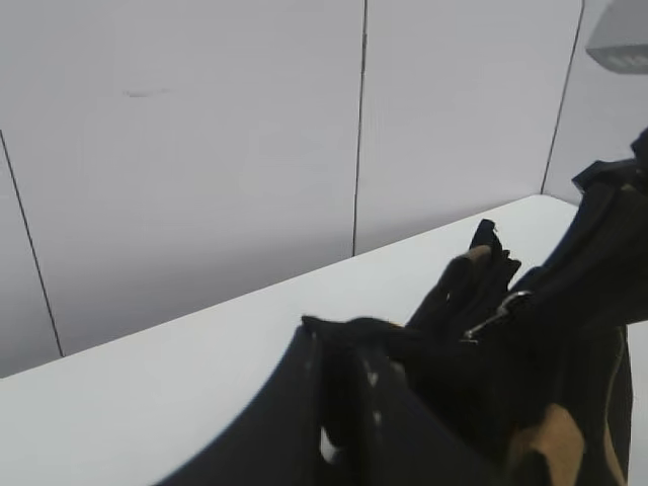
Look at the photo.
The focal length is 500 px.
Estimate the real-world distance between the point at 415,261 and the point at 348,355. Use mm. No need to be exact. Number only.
531
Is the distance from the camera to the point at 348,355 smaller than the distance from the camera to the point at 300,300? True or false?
True
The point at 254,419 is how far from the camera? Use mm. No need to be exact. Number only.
78
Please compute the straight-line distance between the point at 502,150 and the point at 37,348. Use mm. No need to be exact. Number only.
643
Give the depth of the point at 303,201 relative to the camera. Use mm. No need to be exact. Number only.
598
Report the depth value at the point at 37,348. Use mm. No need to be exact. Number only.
498
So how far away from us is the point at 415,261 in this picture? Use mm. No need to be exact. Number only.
619
